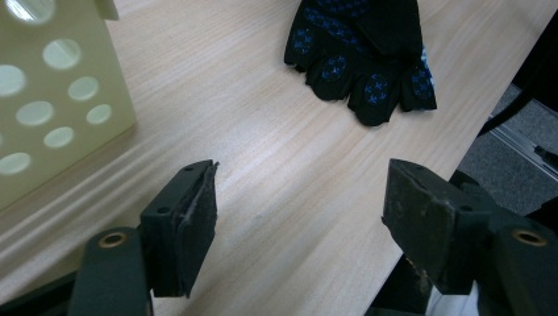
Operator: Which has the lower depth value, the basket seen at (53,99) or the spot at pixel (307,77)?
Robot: The basket seen at (53,99)
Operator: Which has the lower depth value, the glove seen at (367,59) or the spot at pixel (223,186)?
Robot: The spot at pixel (223,186)
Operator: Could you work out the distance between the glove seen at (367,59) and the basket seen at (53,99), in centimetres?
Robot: 15.2 cm
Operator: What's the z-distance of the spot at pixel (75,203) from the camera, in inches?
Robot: 4.4 in
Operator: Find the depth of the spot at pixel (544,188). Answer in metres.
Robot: 1.162 m
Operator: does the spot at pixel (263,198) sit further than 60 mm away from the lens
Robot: Yes
